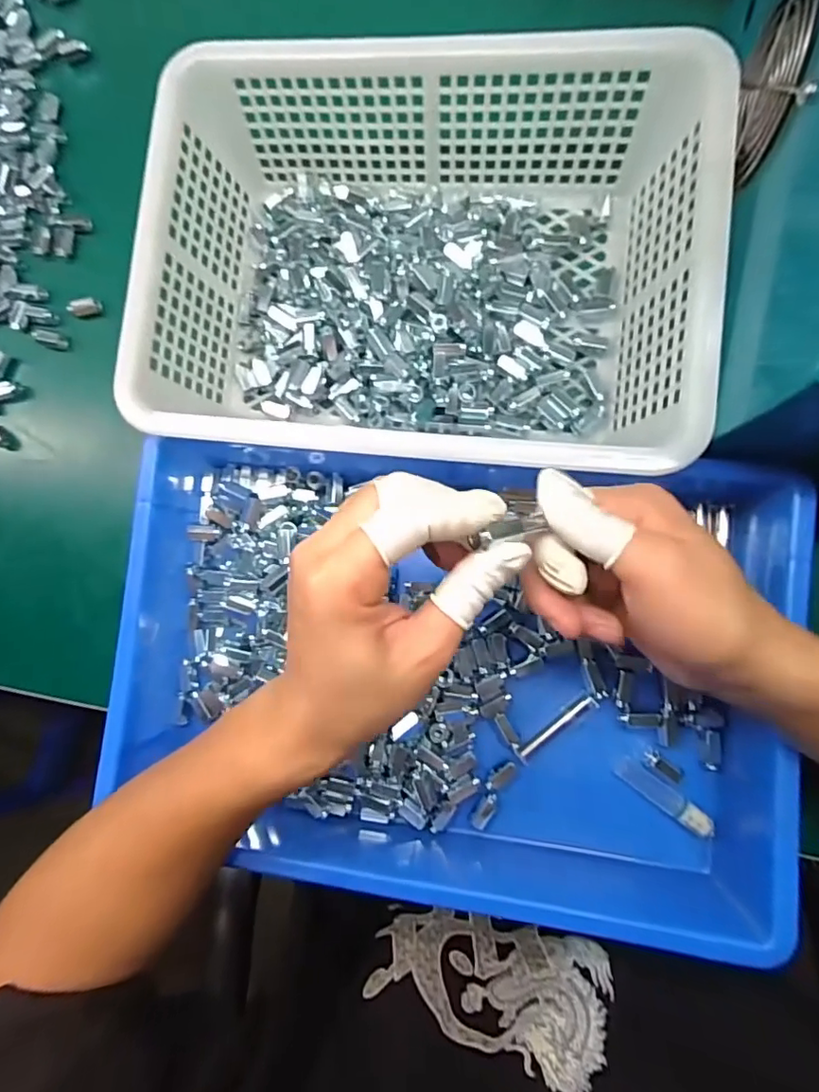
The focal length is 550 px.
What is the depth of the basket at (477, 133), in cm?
33.8
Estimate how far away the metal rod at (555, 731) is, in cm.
33.7
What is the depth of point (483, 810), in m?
0.335
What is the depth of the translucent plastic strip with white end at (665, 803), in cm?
32.4
